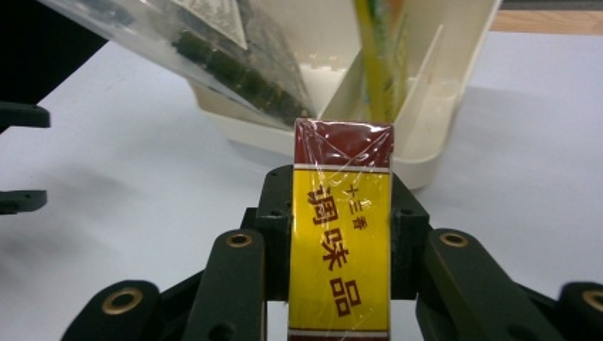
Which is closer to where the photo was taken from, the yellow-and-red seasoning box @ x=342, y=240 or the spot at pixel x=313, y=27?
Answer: the yellow-and-red seasoning box @ x=342, y=240
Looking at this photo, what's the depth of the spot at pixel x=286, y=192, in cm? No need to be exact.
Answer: approximately 9 cm
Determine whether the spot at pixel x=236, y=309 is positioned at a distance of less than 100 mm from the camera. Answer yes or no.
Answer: yes
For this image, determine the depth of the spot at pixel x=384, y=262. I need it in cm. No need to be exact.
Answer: approximately 7 cm
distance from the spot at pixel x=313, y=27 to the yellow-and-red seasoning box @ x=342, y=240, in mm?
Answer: approximately 290 mm
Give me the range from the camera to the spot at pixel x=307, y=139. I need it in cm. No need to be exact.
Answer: approximately 8 cm
